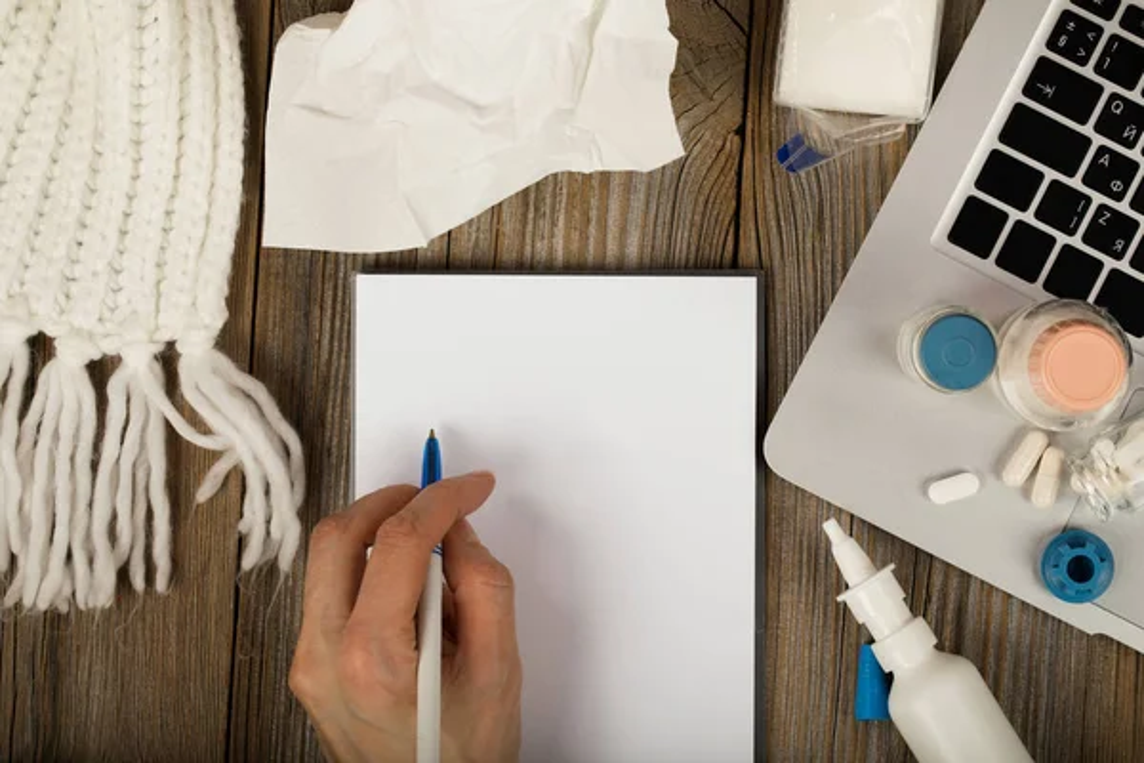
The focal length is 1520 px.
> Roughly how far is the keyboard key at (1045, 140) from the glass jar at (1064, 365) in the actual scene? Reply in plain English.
distance from the keyboard key at (1045, 140) to the glass jar at (1064, 365) is roughly 9.2 cm
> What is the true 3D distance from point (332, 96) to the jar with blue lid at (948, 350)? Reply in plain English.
Between point (332, 96) and the jar with blue lid at (948, 350), the distance is 23.1 cm.
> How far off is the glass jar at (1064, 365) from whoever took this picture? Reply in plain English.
From the lens, the glass jar at (1064, 365) is about 49.6 cm away.
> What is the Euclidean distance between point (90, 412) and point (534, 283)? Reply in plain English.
The vector from point (90, 412) to point (534, 283) has a length of 17.4 cm.
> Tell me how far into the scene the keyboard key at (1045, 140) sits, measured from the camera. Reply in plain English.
The range from the camera to the keyboard key at (1045, 140) is 54.0 cm.
